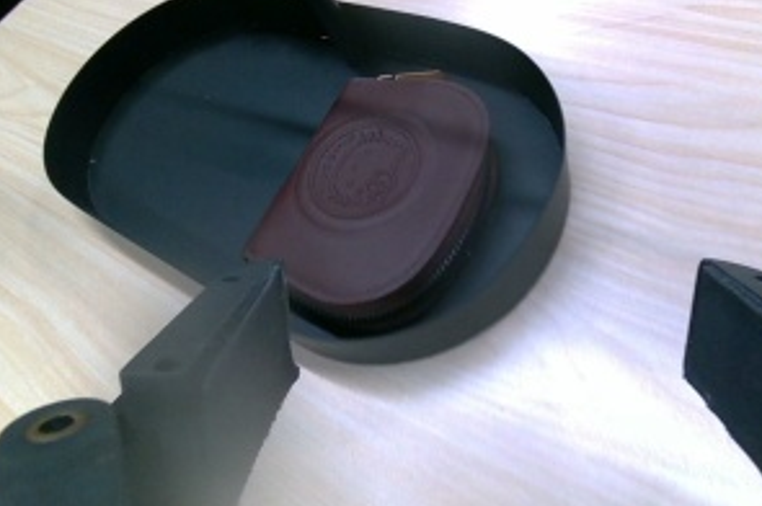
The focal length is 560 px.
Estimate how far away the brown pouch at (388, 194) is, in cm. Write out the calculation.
Actual span ≈ 11.0 cm
Opposite edges: (311, 319), (456, 87)
Span in the image = sqrt((456 - 311)^2 + (319 - 87)^2) = 274 px
Depth = focal length * actual span / span in the image = 560 * 11.0 / 274 = 22.5 cm
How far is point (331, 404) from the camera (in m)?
0.215
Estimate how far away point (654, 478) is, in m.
0.173
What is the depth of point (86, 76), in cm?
32.5
